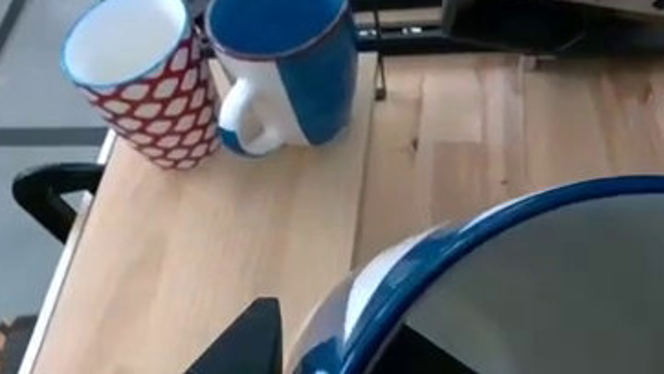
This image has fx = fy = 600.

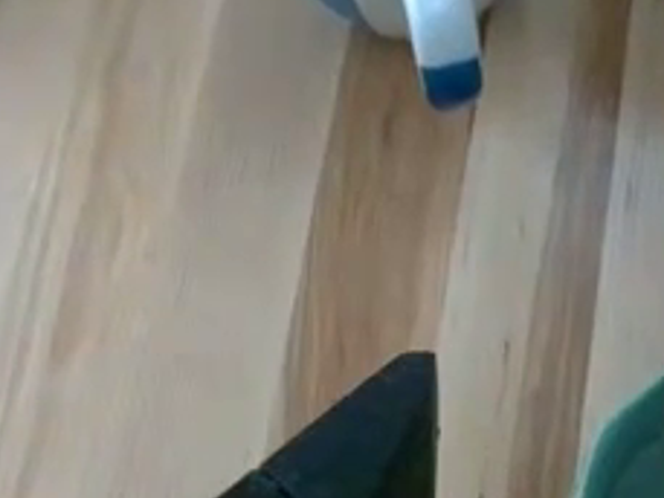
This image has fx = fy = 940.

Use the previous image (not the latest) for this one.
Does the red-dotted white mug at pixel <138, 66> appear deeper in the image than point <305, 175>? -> Nope
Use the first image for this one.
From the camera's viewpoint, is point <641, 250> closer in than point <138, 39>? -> Yep
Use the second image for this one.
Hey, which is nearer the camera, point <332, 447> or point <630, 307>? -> Point <332, 447>
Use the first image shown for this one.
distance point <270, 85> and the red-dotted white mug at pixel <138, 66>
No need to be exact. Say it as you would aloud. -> Eight centimetres
